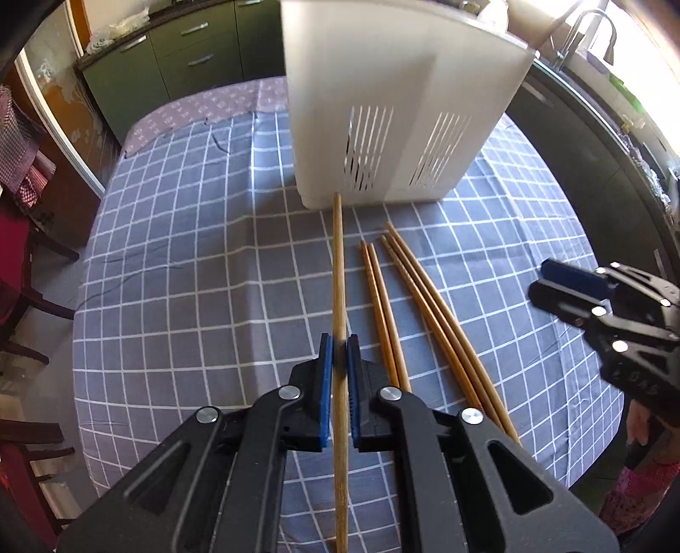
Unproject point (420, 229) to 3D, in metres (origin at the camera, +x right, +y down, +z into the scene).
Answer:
(0.068, -0.040, 0.204)

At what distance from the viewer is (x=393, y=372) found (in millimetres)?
158

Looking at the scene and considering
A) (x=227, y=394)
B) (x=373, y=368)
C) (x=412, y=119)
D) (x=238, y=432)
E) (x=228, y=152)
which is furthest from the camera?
(x=228, y=152)

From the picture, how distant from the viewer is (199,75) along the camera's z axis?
1.01 m

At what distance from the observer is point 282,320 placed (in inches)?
6.70

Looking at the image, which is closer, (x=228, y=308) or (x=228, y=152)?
(x=228, y=308)

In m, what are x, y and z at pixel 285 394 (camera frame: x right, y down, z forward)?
(-0.017, 0.038, 0.078)

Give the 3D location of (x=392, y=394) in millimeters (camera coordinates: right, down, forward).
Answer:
(18, 38, 79)

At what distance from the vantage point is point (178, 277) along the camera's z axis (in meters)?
0.17

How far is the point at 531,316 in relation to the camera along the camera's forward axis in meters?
0.18

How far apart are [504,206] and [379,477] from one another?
0.880 feet

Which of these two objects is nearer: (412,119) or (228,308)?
(412,119)

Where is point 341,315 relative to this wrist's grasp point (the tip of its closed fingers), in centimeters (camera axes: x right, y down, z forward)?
(0.2, -1.7, -0.4)

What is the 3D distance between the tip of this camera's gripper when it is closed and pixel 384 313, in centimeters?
5.6

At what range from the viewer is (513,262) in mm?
201

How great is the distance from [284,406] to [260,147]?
237 millimetres

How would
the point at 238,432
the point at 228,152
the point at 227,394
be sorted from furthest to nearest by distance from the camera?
the point at 228,152, the point at 227,394, the point at 238,432

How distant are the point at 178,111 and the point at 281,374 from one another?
363mm

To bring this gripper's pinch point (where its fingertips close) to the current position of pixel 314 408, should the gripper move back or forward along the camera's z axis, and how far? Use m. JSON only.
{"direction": "back", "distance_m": 0.054}

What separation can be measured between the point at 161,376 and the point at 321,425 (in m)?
0.15

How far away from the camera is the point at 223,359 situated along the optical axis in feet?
0.52

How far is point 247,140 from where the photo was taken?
23.2 centimetres

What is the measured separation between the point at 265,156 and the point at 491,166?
0.25 m

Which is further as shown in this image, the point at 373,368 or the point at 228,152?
the point at 228,152

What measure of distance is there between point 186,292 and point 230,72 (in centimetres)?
165.7

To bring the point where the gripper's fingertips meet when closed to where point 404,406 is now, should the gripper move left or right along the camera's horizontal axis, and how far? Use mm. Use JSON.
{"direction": "right", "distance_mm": 21}

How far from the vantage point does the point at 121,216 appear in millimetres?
193
